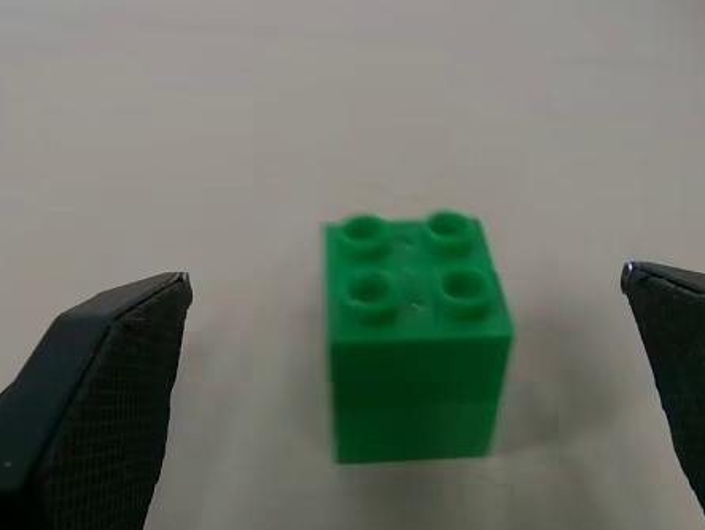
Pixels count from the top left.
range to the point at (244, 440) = 123 mm
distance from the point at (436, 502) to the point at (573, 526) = 25 mm
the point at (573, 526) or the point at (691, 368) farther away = the point at (573, 526)
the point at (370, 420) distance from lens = 113 mm
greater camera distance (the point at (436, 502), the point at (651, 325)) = the point at (436, 502)
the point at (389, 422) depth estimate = 114 mm
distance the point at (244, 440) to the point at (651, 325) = 76 mm
